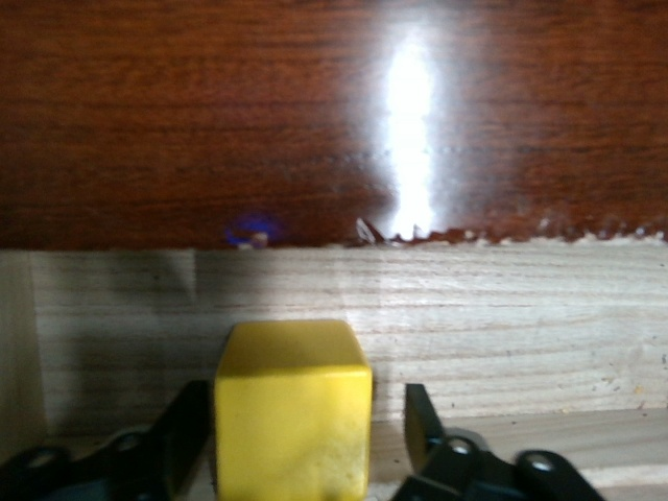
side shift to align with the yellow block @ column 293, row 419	left 0.3 centimeters
